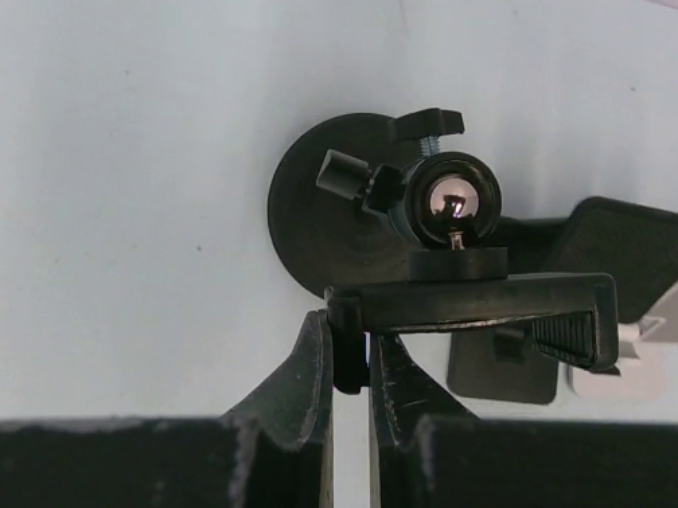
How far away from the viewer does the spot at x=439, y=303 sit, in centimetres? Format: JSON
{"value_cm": 13.6}
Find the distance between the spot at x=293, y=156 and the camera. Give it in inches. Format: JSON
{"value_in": 12.1}
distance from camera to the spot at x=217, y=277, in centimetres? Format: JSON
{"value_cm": 30.2}
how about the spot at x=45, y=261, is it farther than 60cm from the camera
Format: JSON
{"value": false}
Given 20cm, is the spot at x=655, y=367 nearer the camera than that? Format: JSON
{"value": false}
